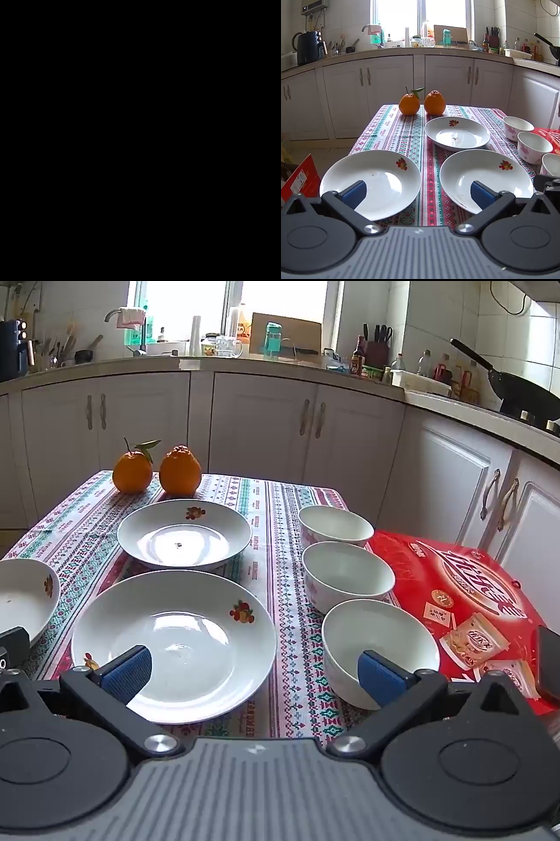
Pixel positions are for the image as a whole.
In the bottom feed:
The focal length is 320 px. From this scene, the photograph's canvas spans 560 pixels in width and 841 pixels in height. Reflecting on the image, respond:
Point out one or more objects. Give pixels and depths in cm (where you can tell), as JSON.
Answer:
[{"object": "red snack box", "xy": [478, 600], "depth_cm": 45.5}, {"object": "black phone", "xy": [553, 665]}]

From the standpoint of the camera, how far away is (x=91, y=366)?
2.863ft

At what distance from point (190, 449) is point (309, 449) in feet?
1.511

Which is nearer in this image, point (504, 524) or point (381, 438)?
point (504, 524)

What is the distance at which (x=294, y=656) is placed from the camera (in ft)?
0.981

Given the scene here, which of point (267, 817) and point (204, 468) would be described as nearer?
point (267, 817)

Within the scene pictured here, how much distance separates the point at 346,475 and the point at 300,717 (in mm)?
1178

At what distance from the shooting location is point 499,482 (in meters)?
0.663

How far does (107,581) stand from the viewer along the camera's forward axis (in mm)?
343

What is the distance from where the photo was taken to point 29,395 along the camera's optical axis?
0.873 metres

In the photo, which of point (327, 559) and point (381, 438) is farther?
point (381, 438)

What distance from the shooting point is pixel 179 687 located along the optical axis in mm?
246

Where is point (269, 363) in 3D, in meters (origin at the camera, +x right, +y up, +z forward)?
(-0.023, 0.700, 0.978)

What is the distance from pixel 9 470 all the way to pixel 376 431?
160.9cm

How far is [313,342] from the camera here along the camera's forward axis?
1327 millimetres

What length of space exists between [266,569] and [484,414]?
72.0cm

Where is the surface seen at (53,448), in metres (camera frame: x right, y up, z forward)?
(-0.928, 0.488, 1.031)

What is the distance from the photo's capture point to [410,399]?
3.326 ft
